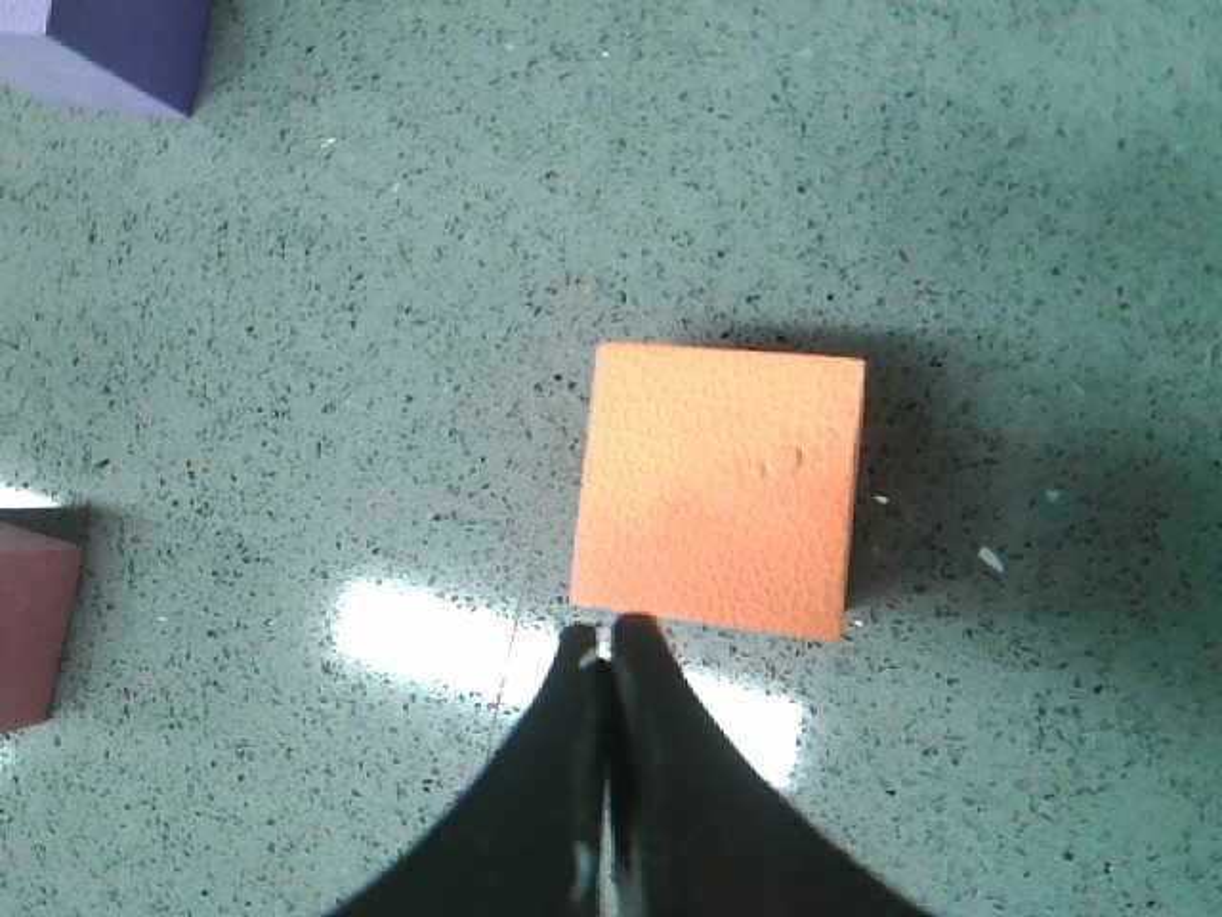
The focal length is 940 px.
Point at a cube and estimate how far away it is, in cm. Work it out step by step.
Pixel: (718, 488)
Endpoints: (705, 621), (730, 350)
Apparent span = sqrt((730 - 705)^2 + (621 - 350)^2) = 272 px
Actual span: about 5.9 cm
Distance = focal length * actual span / apparent span = 940 * 5.9 / 272 = 20.4 cm
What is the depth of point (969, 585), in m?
0.247
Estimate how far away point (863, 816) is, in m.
0.249
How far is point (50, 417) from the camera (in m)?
0.321
